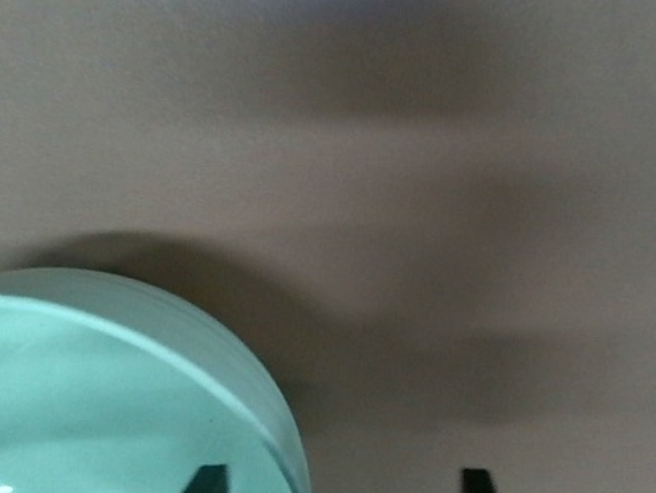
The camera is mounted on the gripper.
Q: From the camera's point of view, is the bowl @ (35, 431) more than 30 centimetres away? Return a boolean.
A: False
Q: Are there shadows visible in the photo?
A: Yes, there are dark, soft-edged shadows in the photo.
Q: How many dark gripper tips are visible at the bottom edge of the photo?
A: Two gripper tips
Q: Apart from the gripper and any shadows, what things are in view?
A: A pale blue-green bowl and a greyish-brown surface
